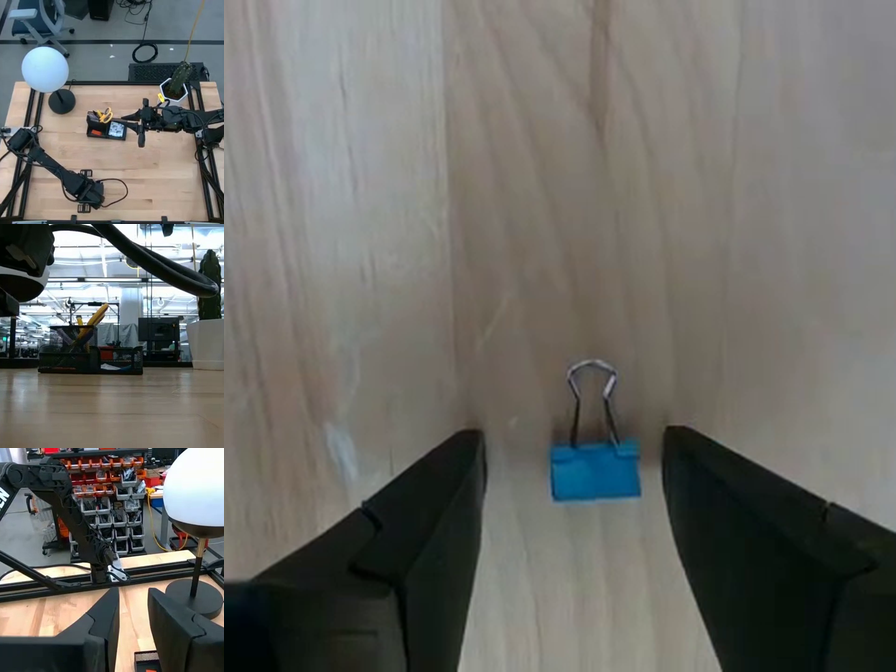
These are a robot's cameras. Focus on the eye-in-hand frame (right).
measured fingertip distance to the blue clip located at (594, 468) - 0.3 in
